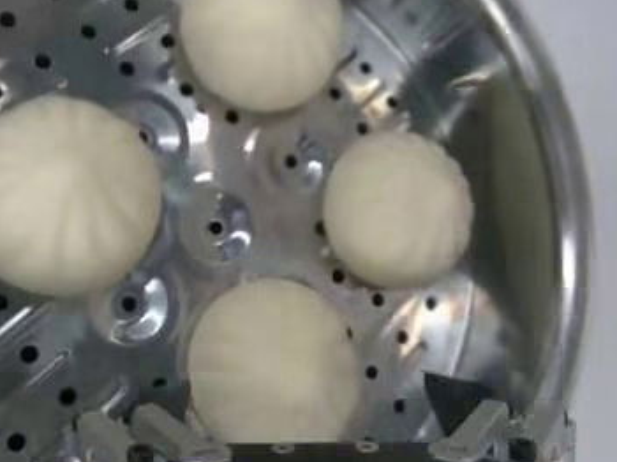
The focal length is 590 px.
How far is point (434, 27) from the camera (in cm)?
26.9
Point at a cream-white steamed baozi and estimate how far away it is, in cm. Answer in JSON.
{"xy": [59, 189], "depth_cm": 19.3}
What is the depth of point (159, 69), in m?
0.26
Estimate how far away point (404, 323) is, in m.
0.28
